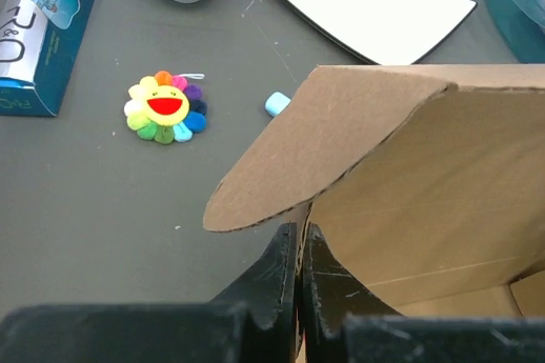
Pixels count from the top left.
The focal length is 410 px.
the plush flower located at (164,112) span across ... 7.1 cm
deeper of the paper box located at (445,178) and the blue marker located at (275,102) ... the blue marker
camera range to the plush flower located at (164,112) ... 36.2 cm
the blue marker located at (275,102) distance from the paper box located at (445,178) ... 23.6 cm
